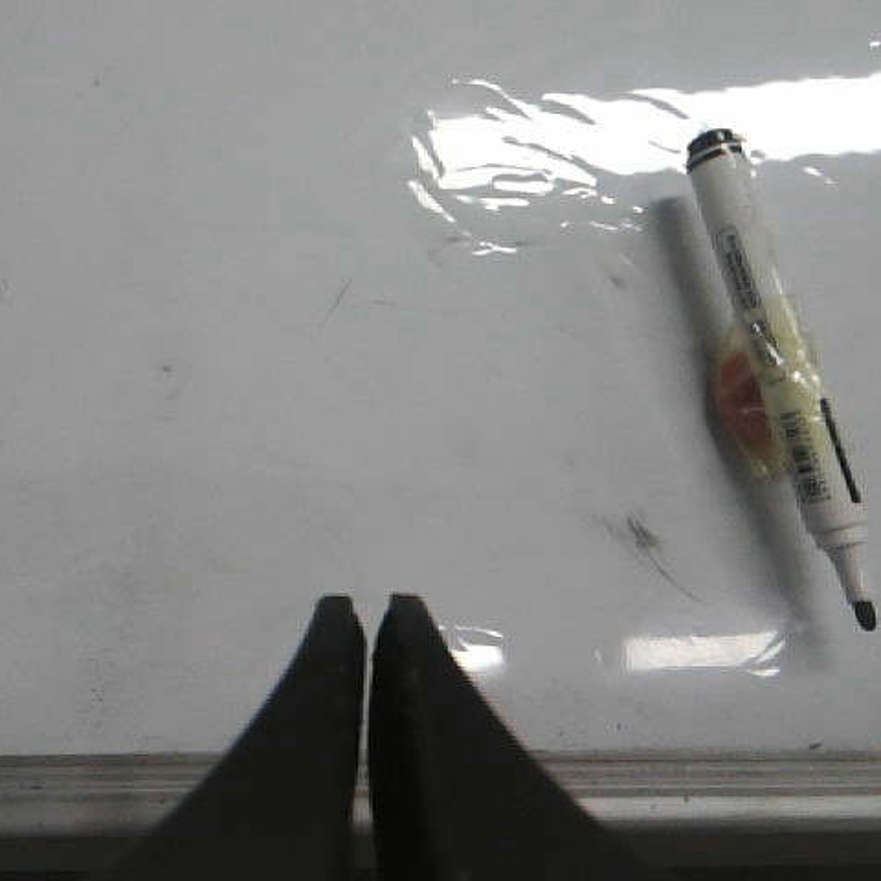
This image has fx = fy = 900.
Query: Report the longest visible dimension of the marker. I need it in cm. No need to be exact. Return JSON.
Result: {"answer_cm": 14}
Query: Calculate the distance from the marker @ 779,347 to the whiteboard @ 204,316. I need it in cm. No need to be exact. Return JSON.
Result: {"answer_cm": 16}
